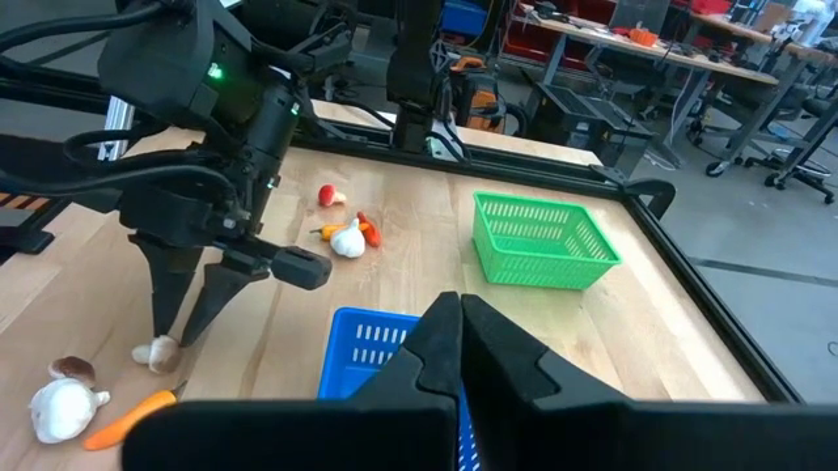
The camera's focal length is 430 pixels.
Input: Does nudging the small red-capped mushroom seen at (330,196) on its right side, as the camera sees it, move it farther or closer, relative to the orange carrot seen at (109,437)?
Output: closer
Input: When pixel columns are numbered from the right, which object has the smaller column index, the orange carrot seen at (109,437) or the garlic bulb seen at (347,241)?
Output: the garlic bulb
Input: If the gripper traveled in a straight line from the camera to each object, which trip would be longer, the small red-capped mushroom seen at (330,196) or the orange carrot seen at (109,437)?
Output: the small red-capped mushroom
Input: In a top-to-bottom list of what's in the photo, would the orange carrot seen at (109,437) be placed ahead of the small red-capped mushroom seen at (330,196)?
Output: no
